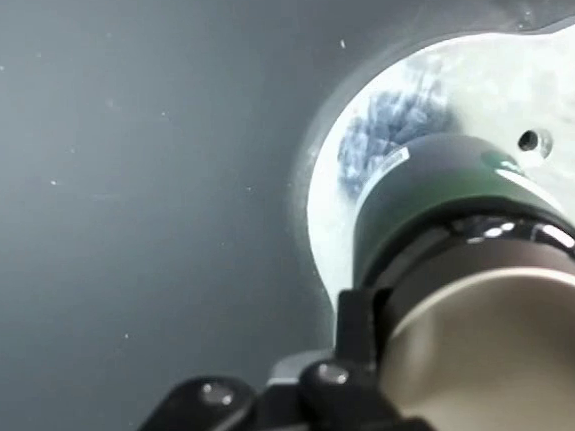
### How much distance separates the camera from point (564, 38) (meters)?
0.271 m

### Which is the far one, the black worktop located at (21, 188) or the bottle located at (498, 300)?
the black worktop

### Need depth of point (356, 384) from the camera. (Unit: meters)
0.118 m

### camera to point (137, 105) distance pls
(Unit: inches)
12.0 in

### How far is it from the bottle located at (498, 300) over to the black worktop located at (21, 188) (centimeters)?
23.6 cm

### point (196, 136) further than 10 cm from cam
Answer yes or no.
yes

